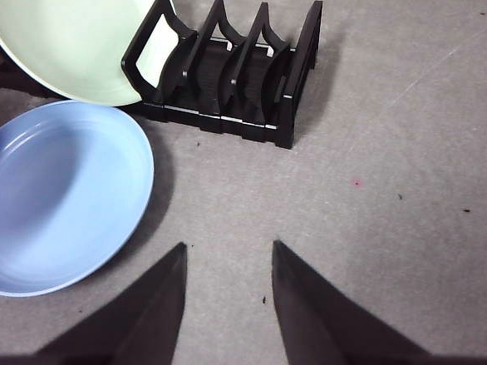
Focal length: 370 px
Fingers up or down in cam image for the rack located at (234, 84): up
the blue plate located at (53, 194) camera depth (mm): 367
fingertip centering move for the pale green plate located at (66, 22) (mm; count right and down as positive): (-160, -69)
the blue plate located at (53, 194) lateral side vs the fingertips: left
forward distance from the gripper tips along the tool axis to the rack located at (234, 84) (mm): 219
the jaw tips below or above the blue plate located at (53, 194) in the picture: below
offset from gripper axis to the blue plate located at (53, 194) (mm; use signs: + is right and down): (-170, 88)
